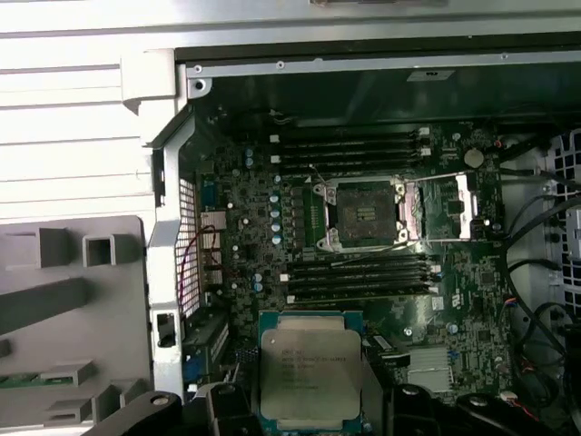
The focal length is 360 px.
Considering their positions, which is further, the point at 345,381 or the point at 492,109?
the point at 492,109

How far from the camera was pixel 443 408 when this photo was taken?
108 millimetres

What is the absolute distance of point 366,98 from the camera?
292 millimetres

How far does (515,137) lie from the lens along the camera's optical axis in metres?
0.386

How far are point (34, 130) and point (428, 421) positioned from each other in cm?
44.8

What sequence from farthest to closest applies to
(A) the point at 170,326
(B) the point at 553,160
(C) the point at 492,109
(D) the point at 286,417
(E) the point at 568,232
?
(B) the point at 553,160
(C) the point at 492,109
(E) the point at 568,232
(A) the point at 170,326
(D) the point at 286,417

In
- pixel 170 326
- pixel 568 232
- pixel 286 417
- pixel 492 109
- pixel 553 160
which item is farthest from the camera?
pixel 553 160

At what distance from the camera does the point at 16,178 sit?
1.245 feet

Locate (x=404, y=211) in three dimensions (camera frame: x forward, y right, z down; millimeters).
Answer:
(358, 115, -10)

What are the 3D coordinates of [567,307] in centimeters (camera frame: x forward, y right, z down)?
(36.9, 28.9, 8.9)

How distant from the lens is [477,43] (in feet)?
0.714

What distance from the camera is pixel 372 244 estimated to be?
0.362 metres

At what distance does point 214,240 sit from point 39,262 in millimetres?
165

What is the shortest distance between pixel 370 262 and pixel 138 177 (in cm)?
25.8

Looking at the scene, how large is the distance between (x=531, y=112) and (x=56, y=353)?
543 millimetres

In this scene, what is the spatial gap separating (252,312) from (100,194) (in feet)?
0.669

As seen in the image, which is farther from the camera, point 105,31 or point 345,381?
point 105,31

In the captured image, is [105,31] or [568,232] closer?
[568,232]

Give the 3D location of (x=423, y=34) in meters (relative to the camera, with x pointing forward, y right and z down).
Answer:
(0.393, 0.148, -0.207)

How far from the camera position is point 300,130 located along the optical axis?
0.364 meters

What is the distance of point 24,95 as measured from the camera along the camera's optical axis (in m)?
0.383

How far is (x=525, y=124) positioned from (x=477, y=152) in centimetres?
7.6

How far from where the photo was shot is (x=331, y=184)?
36.4cm
